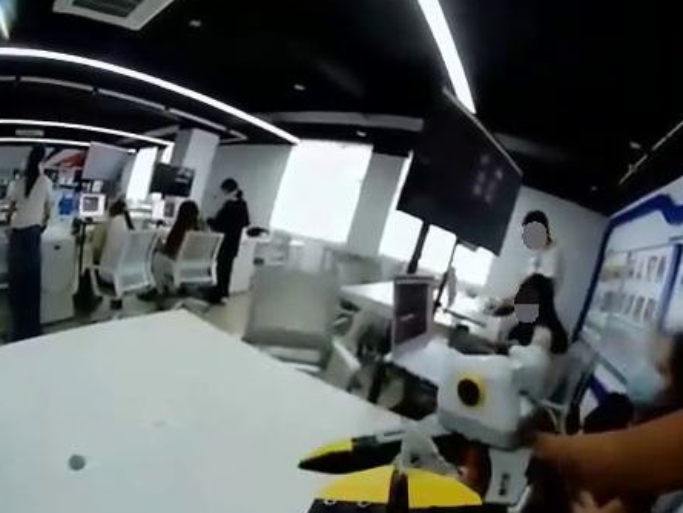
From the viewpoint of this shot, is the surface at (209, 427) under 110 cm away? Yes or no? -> yes
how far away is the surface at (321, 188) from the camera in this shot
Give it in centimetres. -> 522.3 cm
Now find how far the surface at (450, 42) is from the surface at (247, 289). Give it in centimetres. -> 369.7 cm
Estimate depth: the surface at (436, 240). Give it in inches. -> 170.6 in
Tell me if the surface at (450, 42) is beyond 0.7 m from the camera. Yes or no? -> yes
